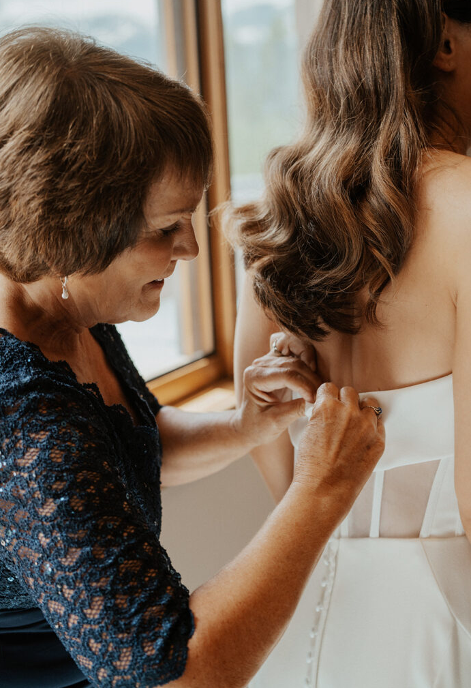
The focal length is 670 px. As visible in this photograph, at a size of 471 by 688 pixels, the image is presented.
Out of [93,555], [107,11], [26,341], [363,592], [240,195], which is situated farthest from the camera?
[240,195]

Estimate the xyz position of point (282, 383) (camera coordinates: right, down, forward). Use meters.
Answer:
(0.08, 0.07, 1.17)

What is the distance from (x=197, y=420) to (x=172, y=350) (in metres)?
0.80

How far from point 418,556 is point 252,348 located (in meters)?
0.48

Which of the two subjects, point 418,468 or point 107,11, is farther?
point 107,11

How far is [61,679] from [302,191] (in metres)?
0.85

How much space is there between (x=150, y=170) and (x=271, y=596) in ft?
1.79

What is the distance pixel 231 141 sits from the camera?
2220 mm

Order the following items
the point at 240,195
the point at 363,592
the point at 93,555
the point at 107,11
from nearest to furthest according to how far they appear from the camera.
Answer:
the point at 93,555 < the point at 363,592 < the point at 107,11 < the point at 240,195

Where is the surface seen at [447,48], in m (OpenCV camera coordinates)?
(0.32, -0.44, 1.00)

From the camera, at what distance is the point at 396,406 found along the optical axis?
42.5 inches

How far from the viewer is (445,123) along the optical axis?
104 cm

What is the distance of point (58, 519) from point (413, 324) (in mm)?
576

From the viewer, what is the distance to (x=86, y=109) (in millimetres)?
807

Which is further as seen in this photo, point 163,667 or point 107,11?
point 107,11

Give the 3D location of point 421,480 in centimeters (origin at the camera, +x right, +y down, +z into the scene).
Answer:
(32, 24, 117)

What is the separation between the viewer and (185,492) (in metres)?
1.74

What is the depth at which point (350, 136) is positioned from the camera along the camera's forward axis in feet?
3.30

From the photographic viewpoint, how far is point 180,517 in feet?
5.66

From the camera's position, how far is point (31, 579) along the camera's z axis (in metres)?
0.77

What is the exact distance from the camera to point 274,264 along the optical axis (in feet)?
3.71

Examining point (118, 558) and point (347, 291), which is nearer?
point (118, 558)

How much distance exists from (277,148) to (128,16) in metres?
0.86
